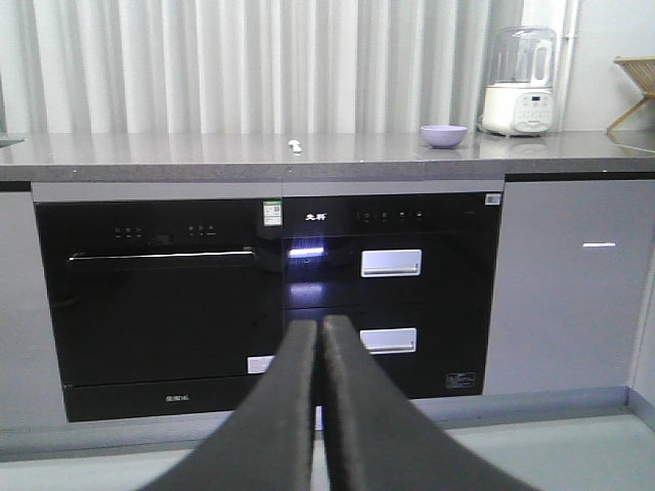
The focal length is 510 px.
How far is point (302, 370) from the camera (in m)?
0.091
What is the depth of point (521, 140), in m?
1.677
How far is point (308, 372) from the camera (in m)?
0.090
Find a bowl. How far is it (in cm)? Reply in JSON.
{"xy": [440, 135], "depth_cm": 144.8}
